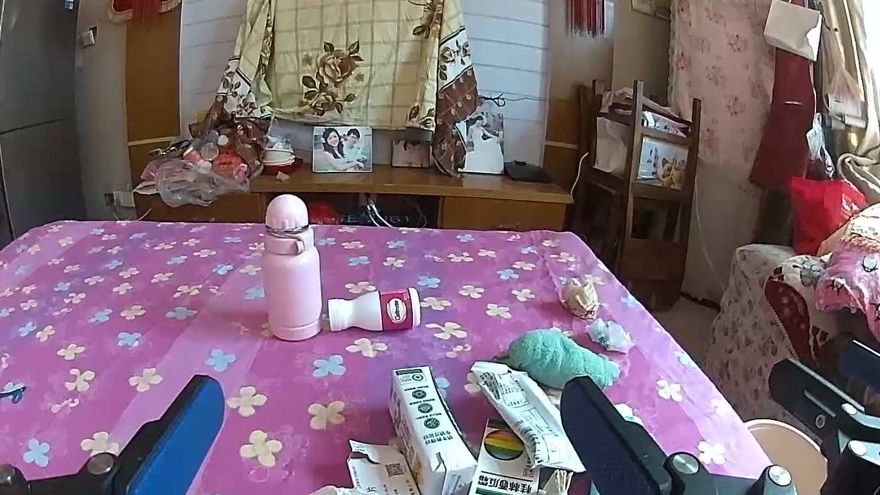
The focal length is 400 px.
To place the small bottle at x=377, y=310 at the cloth at x=359, y=41, would a person move it down or up in the picture? Answer: up
Compared with 2 centimeters, is the small bottle at x=377, y=310 wider? Write 1 for yes and 0 for no. Answer: 1
quick depth q: does the cloth at x=359, y=41 need to go farther from the cam or closer to the cam to get to the small bottle at x=377, y=310? Answer: closer
